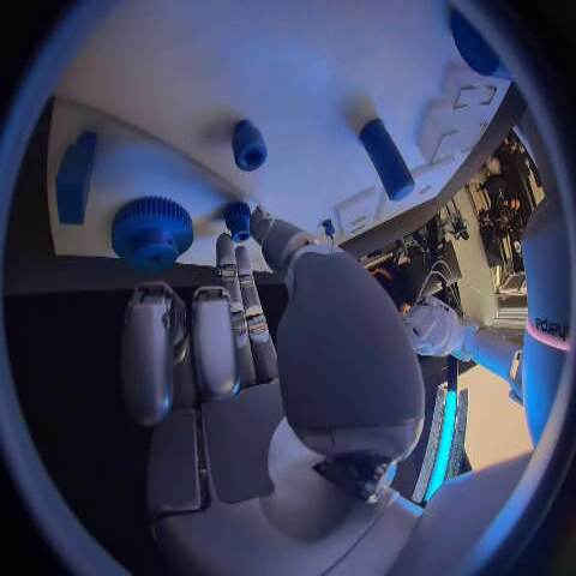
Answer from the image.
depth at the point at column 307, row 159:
96mm
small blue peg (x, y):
column 239, row 219
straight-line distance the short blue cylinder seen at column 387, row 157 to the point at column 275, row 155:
67mm
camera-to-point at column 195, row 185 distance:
85mm
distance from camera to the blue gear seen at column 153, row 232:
83mm
